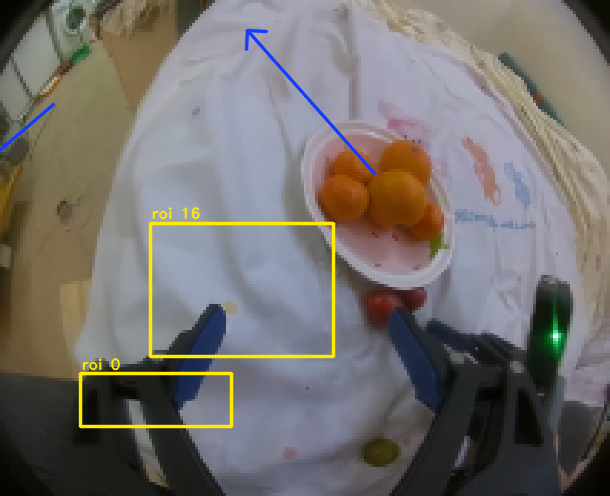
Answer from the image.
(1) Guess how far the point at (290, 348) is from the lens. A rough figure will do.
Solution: about 170 mm
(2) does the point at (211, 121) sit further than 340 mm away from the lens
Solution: no
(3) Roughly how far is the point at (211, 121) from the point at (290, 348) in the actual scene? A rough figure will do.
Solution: about 207 mm
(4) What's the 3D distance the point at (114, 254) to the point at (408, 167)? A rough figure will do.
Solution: about 302 mm
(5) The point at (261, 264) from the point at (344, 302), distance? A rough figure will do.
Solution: about 78 mm
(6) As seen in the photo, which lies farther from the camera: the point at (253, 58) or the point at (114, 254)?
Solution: the point at (253, 58)
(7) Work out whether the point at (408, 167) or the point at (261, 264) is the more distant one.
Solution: the point at (408, 167)
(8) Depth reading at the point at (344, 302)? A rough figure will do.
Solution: about 198 mm
